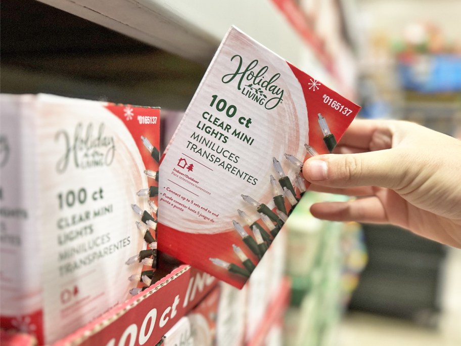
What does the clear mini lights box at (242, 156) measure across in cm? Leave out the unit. 8.9
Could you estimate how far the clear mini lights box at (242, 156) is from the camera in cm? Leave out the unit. 36.9
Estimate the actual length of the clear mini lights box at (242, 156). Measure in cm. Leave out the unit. 14.2
